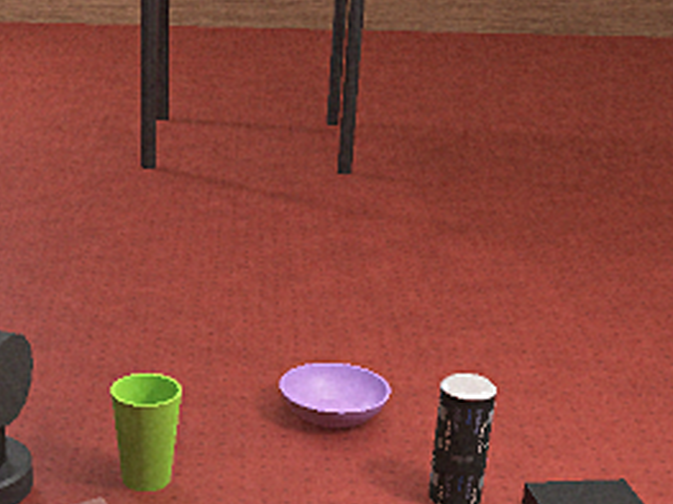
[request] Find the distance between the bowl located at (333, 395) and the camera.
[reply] 1397 mm.
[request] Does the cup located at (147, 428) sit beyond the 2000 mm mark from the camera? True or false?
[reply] False.
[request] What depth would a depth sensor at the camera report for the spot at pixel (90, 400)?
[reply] 1354 mm.
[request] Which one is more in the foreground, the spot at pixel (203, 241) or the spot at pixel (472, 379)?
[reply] The spot at pixel (472, 379).
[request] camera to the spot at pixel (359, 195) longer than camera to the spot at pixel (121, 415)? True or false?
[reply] True.
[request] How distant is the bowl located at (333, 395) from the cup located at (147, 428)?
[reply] 315 mm.
